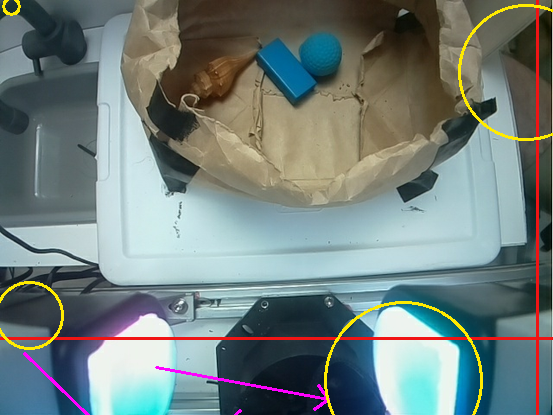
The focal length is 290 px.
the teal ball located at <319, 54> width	40 millimeters
